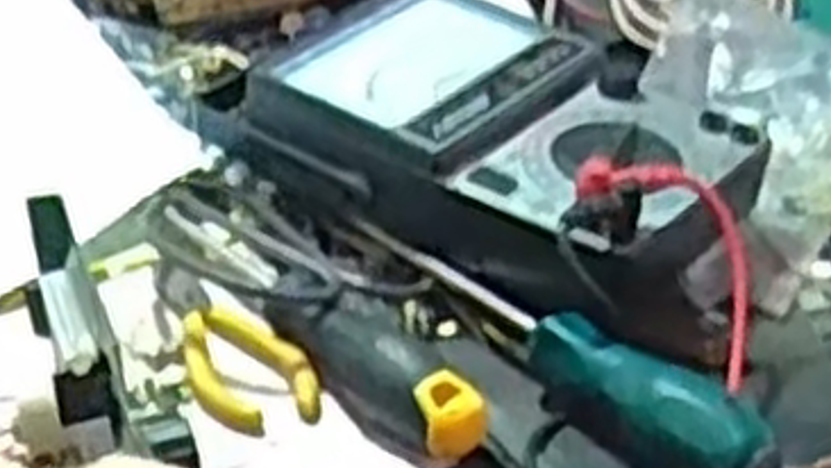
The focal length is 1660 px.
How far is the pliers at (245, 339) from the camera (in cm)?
57.6
